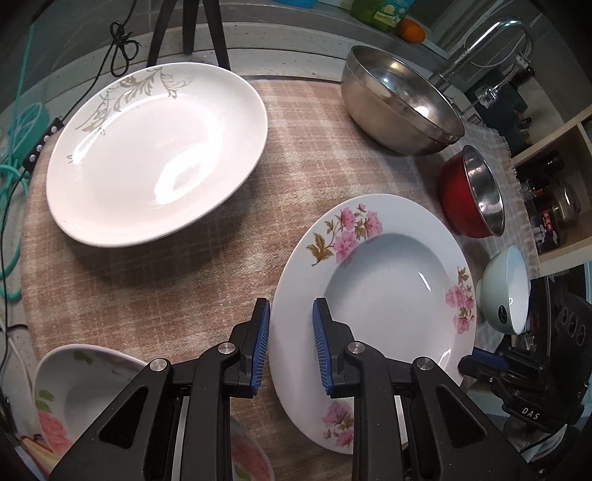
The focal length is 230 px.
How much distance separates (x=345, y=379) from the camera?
68mm

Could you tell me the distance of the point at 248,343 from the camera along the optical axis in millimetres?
84

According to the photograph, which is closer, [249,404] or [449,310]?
[249,404]

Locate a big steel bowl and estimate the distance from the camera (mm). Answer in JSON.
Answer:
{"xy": [400, 103], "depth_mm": 137}

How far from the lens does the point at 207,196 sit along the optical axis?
124 mm

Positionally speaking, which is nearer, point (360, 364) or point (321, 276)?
point (360, 364)

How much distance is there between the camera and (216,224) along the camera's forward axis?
145 millimetres

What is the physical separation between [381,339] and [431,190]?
0.587 ft

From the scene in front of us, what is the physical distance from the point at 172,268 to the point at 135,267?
0.027 m

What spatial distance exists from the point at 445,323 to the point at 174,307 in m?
0.221

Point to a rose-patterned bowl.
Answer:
[73,388]

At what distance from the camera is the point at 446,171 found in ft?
0.653

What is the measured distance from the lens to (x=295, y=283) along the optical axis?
12.8cm

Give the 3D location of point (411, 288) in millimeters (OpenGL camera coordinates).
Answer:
(99, -35, -168)

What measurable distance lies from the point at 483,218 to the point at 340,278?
0.166 meters

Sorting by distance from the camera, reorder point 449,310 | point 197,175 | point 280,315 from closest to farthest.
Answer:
1. point 280,315
2. point 197,175
3. point 449,310

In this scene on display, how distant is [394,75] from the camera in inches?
7.74

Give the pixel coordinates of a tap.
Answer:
(471,50)

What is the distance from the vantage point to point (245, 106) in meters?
0.151

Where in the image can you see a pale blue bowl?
[507,292]

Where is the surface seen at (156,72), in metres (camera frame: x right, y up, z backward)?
(-0.128, 0.164, -0.138)
